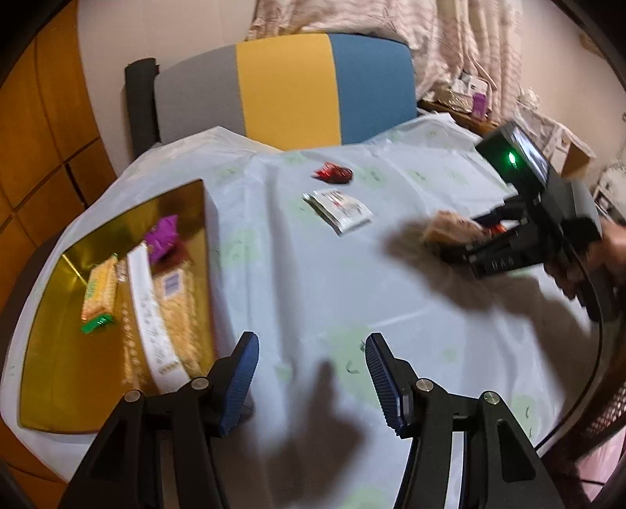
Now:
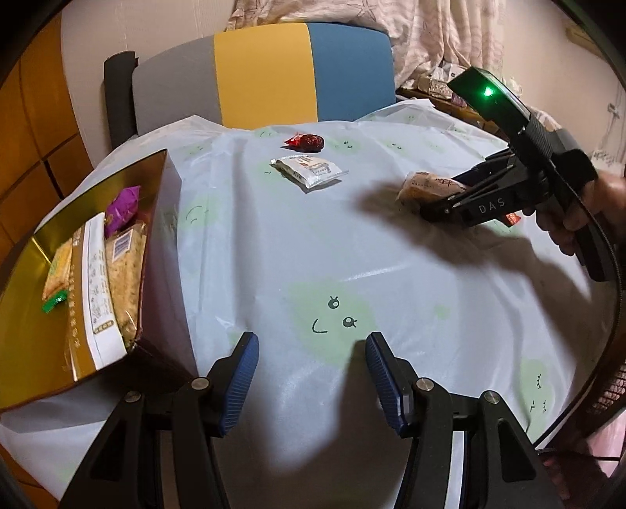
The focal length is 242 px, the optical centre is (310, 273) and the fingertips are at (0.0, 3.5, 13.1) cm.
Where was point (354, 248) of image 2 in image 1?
[382, 294]
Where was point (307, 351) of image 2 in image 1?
[341, 388]
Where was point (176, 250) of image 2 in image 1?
[222, 288]
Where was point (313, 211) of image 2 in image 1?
[346, 254]
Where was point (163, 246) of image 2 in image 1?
[213, 287]
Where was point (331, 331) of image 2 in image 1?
[362, 372]
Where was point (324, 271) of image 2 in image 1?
[357, 316]
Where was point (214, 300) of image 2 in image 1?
[262, 338]
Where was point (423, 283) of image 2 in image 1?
[438, 328]
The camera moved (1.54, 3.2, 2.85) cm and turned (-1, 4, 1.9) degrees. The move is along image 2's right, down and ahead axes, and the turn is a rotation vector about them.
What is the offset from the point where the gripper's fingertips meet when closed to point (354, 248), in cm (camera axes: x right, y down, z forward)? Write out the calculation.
Match in image 1: (382, 294)
Lens distortion: small
Corrected for the turn = (382, 294) rotated by (1, -4, -1.9) degrees = (364, 287)
Parallax in y = 287 - 248 = 39 px
Pixels from centre = 287 - 273 = 14 px
Depth = (focal length × move down - pixels from centre × move ahead) / parallax = (242 × 3.2 - 14 × 2.85) / 39 = (774.4 - 39.9) / 39 = 734.5 / 39 = 18.8 cm
Right of the camera = (x - centre x) × depth / focal length = (354 - 310) × 18.8 / 242 = 3.4 cm
Down from the camera = (y - centre y) × depth / focal length = (248 - 273) × 18.8 / 242 = -1.9 cm
From the fingertips = (right, down, depth) - fingertips = (3.4, -1.9, 18.8) - (0.0, 3.5, 13.1) = (3.4, -5.4, 5.7) cm
If I closed now, would that point be between the fingertips? no
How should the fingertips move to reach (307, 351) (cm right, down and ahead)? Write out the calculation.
Match in image 1: (341, 388)
Lens distortion: too large to triangulate
Estimated depth ≈ 12.8 cm
Right of the camera ≈ -0.1 cm
Down from the camera ≈ 4.3 cm
From the fingertips = (right, down, depth) - fingertips = (-0.1, 4.3, 12.8) - (0.0, 3.5, 13.1) = (-0.1, 0.8, -0.3) cm
If I closed now, would that point be between the fingertips? yes
